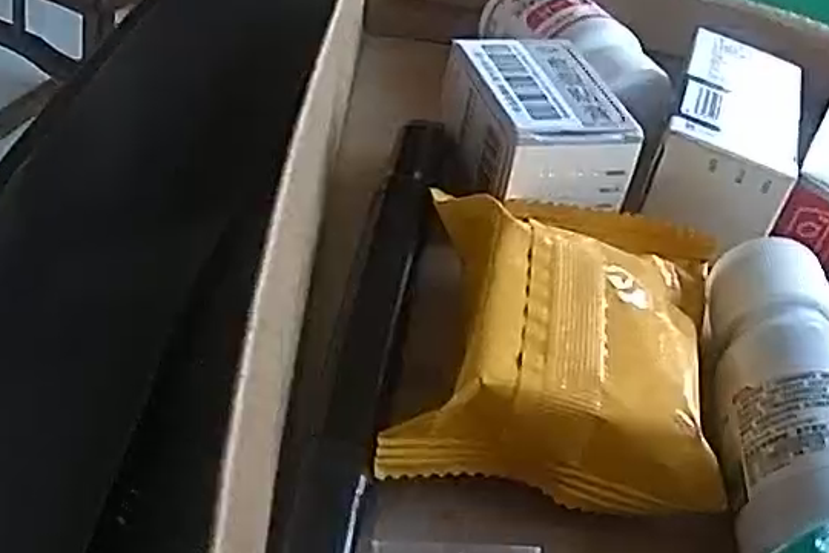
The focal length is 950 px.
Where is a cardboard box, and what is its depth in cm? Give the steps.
Position in the image: (725, 160)
Edges: (669, 123), (797, 164)
Size in pixels = sqrt((797 - 669)**2 + (164 - 123)**2) = 134 px
Real size ~ 3.3 cm
Depth = focal length * real size / size in pixels = 950 * 3.3 / 134 = 23.4 cm
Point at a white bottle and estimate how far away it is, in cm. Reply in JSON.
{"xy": [802, 438], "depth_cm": 16.2}
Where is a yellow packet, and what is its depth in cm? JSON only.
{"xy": [571, 397], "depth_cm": 15.9}
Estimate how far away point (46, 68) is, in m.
0.90
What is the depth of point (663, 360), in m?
0.17
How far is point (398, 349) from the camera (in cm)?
18.4
